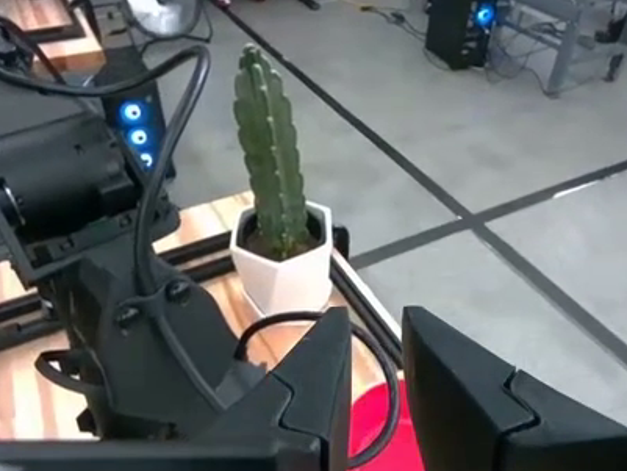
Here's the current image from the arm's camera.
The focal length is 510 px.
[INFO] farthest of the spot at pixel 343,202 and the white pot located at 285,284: spot at pixel 343,202
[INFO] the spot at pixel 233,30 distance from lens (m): 4.2
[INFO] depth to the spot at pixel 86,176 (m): 0.3
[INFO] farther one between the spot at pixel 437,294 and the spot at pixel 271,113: spot at pixel 437,294
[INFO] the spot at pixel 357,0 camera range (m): 4.7
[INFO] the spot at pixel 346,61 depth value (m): 3.7
